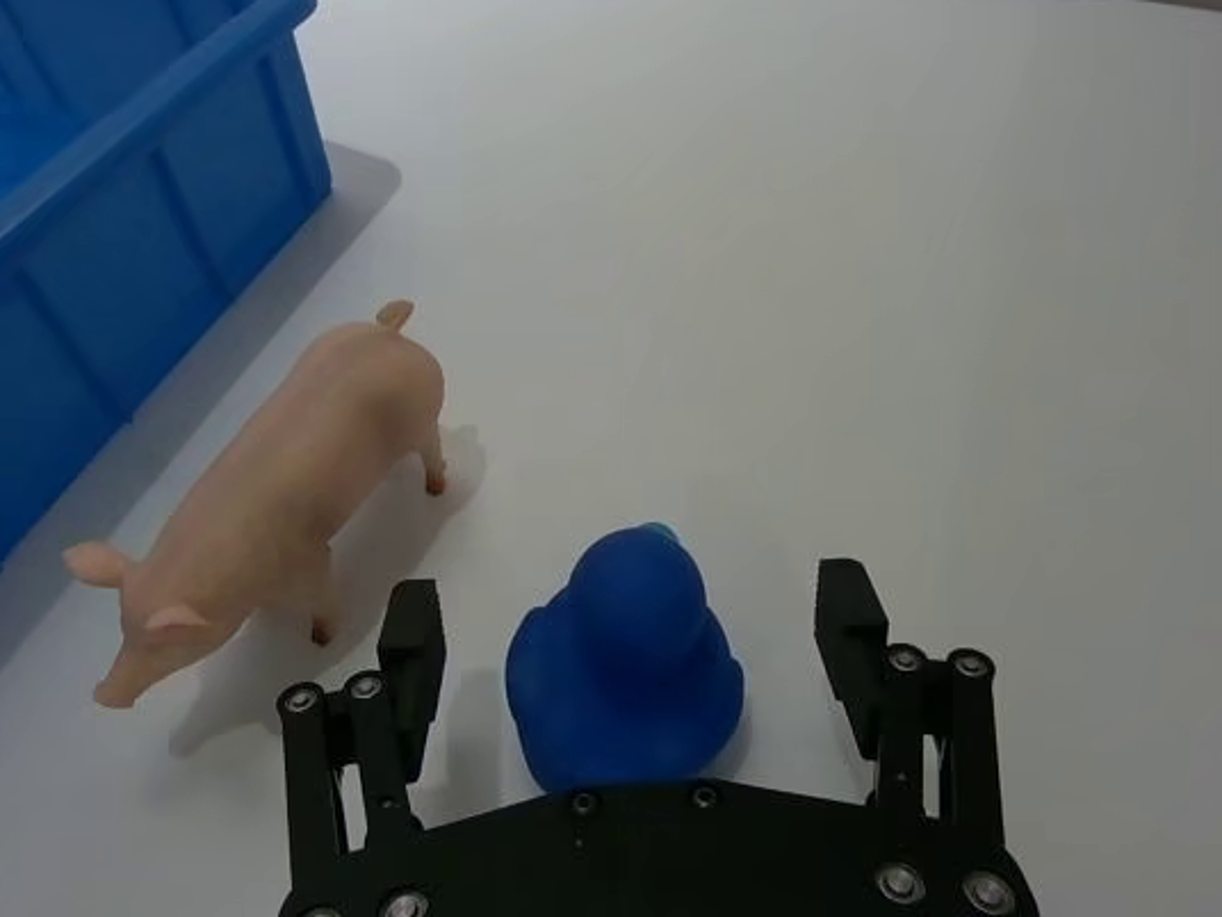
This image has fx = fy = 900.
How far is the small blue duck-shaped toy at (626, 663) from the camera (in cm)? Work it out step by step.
Actual size: about 4.4 cm
Endpoints: (506, 700), (724, 633)
Size in the image = sqrt((724 - 506)^2 + (700 - 633)^2) = 228 px
Distance from the camera = focal length * actual size / size in the image = 900 * 4.4 / 228 = 17.4 cm
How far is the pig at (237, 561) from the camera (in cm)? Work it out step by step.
Actual size: about 8.6 cm
Endpoints: (104, 675), (444, 387)
Size in the image = sqrt((444 - 104)^2 + (675 - 387)^2) = 446 px
Distance from the camera = focal length * actual size / size in the image = 900 * 8.6 / 446 = 17.4 cm
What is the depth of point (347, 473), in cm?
18.4
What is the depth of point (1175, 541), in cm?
21.4
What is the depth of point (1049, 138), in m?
0.319
